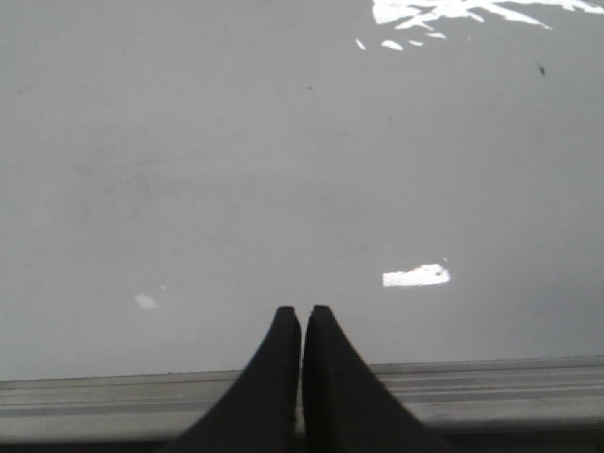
Question: is the camera less than 39 centimetres away from the spot at pixel (415, 285)
Answer: Yes.

Question: Camera distance of the spot at pixel (347, 219)? Give it in cm. Tell me briefly.
Answer: Close to 16.2 centimetres.

Question: What is the depth value of the spot at pixel (321, 119)? Give it in cm. Tell me briefly.
Answer: Approximately 16.5 centimetres.

Question: So how far away from us is the spot at pixel (182, 42) in this picture? Give it in cm. Tell me briefly.
Answer: About 17.3 centimetres from the camera.

Question: Depth estimate for the spot at pixel (126, 15), please. Give it in cm. Tell me briefly.
Answer: Depth: 17.6 centimetres.

